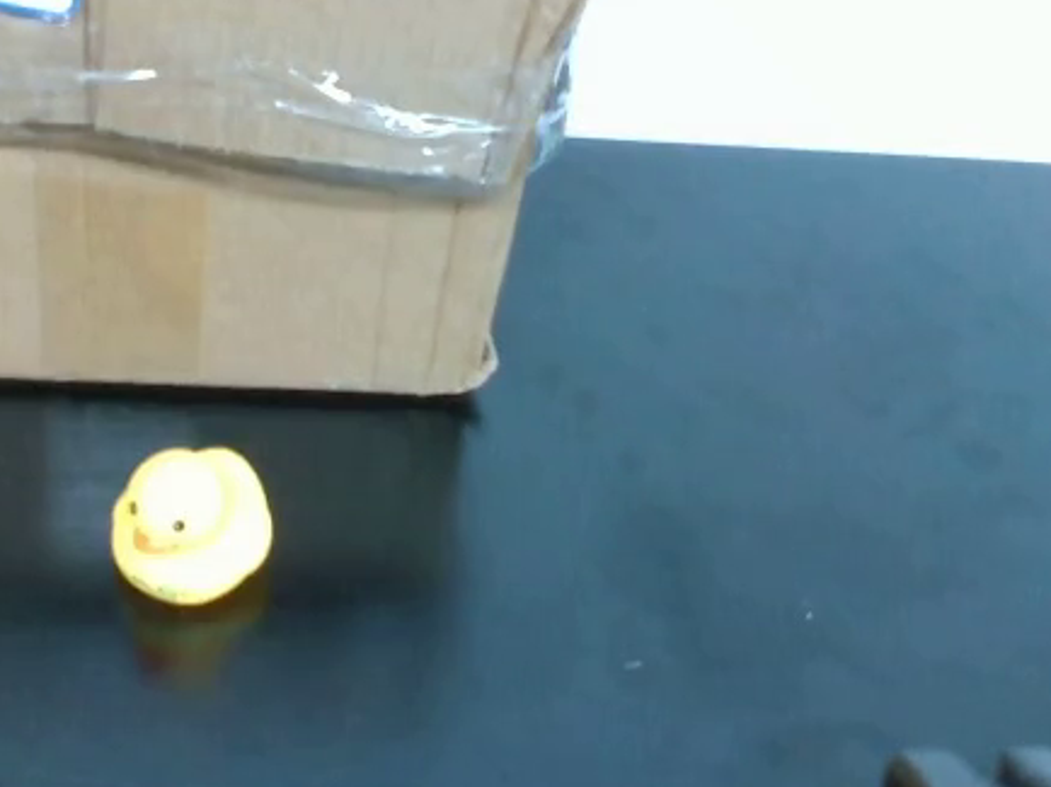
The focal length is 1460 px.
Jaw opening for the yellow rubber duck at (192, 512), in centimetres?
4.6 cm

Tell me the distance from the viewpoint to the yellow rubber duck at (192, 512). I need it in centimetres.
41.3 cm

